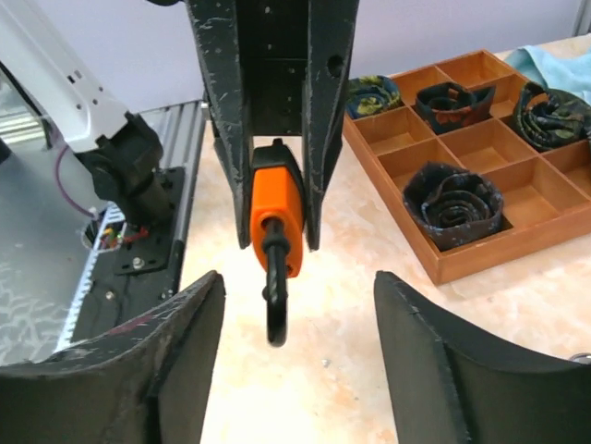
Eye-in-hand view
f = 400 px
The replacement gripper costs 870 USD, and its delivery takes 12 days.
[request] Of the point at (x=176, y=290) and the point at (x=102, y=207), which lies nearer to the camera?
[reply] the point at (x=176, y=290)
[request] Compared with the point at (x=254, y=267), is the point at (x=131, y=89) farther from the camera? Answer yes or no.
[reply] yes
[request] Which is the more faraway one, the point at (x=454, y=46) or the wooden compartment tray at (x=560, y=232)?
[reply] the point at (x=454, y=46)
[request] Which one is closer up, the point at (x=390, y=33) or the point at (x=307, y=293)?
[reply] the point at (x=307, y=293)
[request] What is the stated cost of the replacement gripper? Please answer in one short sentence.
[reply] The replacement gripper costs 870 USD.
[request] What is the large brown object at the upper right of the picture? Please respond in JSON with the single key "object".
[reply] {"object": "compartment tray"}
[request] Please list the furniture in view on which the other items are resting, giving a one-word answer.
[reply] Table
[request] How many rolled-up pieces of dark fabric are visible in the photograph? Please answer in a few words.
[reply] Four rolled pieces
